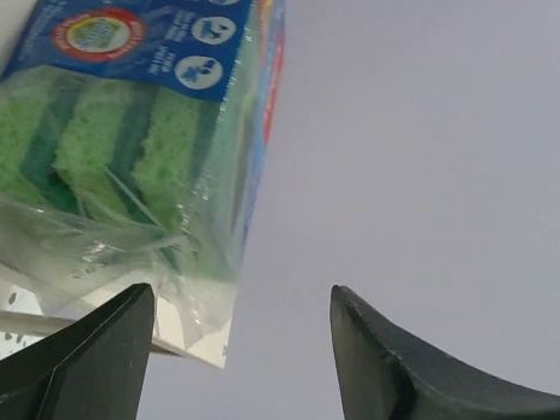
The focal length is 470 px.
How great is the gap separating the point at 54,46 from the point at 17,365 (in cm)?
8.7

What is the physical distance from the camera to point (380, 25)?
0.502 m

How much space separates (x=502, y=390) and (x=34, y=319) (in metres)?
0.572

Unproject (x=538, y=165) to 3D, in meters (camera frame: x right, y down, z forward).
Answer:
(0.314, -0.054, 0.577)

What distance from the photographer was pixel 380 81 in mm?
536

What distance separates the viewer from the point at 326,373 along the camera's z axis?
0.836 metres

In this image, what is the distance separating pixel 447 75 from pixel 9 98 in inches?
19.60

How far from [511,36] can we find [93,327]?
538 mm

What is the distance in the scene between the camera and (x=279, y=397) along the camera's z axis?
2.932ft

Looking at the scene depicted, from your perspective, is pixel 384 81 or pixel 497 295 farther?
pixel 497 295

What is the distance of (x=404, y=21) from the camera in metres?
0.499

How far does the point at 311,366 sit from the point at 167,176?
0.776 metres

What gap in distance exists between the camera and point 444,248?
0.655m

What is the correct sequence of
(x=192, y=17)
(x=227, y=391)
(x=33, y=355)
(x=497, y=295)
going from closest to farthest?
(x=33, y=355) < (x=192, y=17) < (x=497, y=295) < (x=227, y=391)

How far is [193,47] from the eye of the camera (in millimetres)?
127

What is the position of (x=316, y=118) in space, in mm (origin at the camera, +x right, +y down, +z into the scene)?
(44, -109, 565)

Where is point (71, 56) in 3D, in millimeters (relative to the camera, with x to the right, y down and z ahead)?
(-57, -42, 126)

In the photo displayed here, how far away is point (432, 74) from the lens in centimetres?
52.9

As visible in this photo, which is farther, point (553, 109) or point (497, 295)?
point (497, 295)

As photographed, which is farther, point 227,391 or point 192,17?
point 227,391

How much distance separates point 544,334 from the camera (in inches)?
28.29

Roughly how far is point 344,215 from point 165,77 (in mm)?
533

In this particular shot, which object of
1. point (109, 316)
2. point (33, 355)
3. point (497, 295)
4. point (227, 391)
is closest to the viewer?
point (33, 355)
